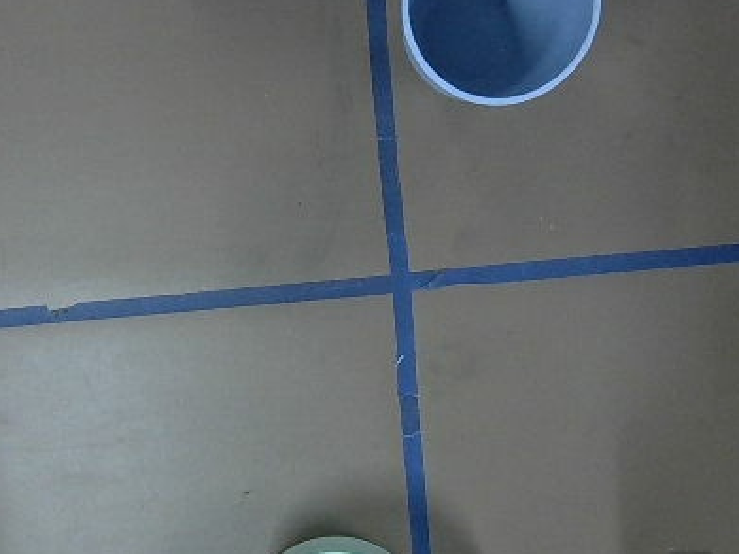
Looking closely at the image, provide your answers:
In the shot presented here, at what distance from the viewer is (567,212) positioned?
1.517ft

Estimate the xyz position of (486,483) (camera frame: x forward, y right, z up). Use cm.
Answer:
(48.5, 6.4, -11.3)

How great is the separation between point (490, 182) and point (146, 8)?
0.199 meters

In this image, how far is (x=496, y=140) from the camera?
456 mm

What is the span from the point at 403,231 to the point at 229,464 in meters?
0.160

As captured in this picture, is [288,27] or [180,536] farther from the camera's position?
[180,536]

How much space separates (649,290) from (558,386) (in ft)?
0.230

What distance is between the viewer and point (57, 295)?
46.4 centimetres

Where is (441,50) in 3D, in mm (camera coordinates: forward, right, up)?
(446, 37, 116)

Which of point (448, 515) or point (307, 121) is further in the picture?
point (448, 515)

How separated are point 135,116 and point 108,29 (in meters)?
0.046

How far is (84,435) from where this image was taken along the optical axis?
18.76 inches

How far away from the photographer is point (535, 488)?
48.6 centimetres

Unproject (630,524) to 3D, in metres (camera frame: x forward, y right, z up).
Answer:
(0.490, 0.143, -0.136)

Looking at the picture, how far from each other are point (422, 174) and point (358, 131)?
0.041 metres

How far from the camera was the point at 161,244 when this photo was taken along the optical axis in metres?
0.461

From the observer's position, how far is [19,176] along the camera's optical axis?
454 mm

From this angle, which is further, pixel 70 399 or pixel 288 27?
pixel 70 399

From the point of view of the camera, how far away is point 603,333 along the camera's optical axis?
0.473 metres

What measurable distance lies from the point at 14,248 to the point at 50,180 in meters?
0.042

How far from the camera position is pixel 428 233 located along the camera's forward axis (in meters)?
0.463
